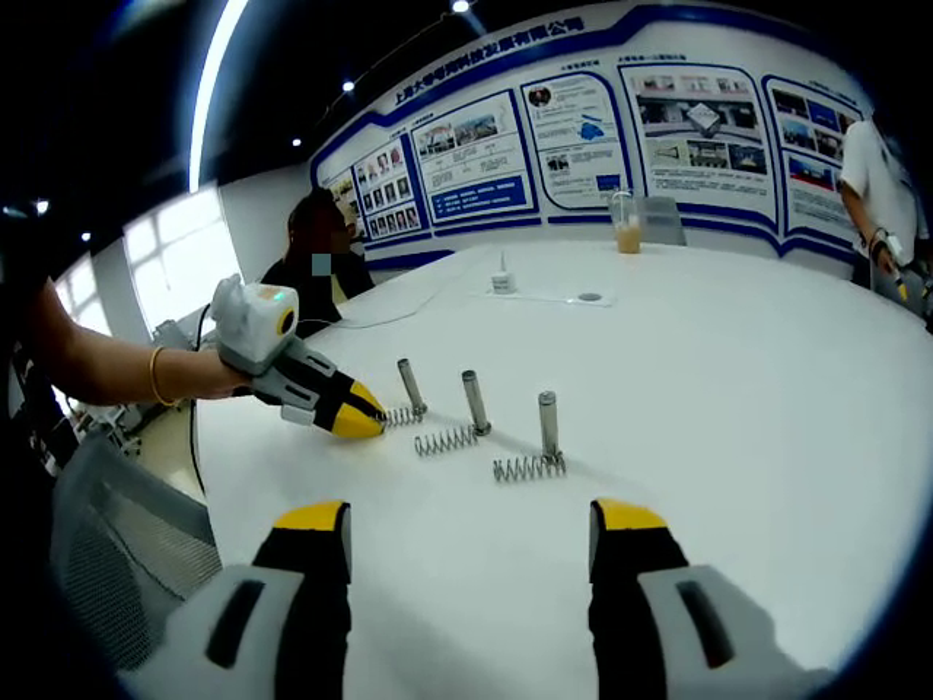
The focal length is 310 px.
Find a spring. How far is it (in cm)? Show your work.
Location: (455, 438)
Opposite edges: (414, 448), (475, 434)
Size in the image = sqrt((475 - 414)**2 + (448 - 434)**2) = 63 px
Actual size ~ 5.4 cm
Depth = focal length * actual size / size in the image = 310 * 5.4 / 63 = 26.6 cm
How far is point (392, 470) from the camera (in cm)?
23.7
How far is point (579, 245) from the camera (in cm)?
90.7
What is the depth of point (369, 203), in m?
3.280
